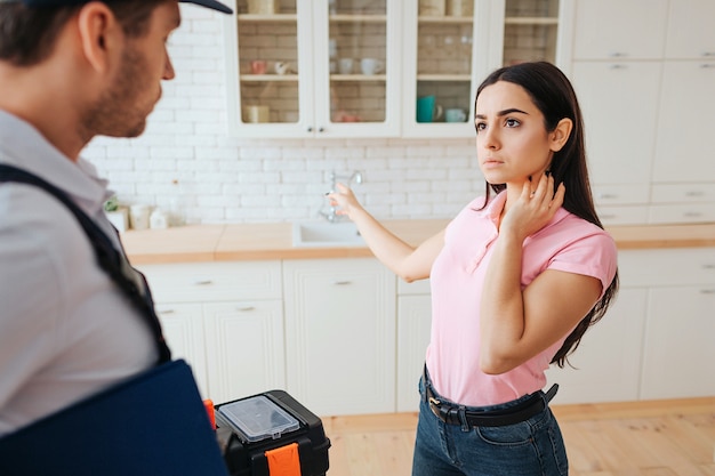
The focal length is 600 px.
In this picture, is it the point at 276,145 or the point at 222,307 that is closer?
the point at 222,307

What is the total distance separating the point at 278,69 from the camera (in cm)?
284

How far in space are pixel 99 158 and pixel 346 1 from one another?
1483mm

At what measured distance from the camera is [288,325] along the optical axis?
269 cm

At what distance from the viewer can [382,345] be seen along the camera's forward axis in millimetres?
2762

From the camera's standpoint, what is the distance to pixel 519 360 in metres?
1.15

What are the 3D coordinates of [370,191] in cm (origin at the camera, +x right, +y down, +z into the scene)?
(7, -26, 327)

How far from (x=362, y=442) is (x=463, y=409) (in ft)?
5.26

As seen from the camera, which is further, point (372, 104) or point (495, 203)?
point (372, 104)

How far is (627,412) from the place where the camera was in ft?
9.74

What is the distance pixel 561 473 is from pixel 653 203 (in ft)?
7.36

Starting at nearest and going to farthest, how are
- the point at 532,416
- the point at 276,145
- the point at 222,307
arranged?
the point at 532,416 < the point at 222,307 < the point at 276,145

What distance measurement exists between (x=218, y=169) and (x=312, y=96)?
27.4 inches

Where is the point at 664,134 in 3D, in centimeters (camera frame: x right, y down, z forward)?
(155, -52, 301)

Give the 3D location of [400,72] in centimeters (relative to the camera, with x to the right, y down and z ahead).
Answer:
(20, -79, 284)

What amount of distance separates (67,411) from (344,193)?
1.18 meters

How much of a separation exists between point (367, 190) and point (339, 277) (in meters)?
0.75

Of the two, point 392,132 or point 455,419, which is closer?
point 455,419

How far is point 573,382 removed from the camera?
2934 millimetres

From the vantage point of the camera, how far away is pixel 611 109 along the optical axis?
2943mm

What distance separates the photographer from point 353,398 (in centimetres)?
281

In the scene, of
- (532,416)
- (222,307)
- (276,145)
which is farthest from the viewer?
(276,145)

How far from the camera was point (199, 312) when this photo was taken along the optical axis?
2.63 metres
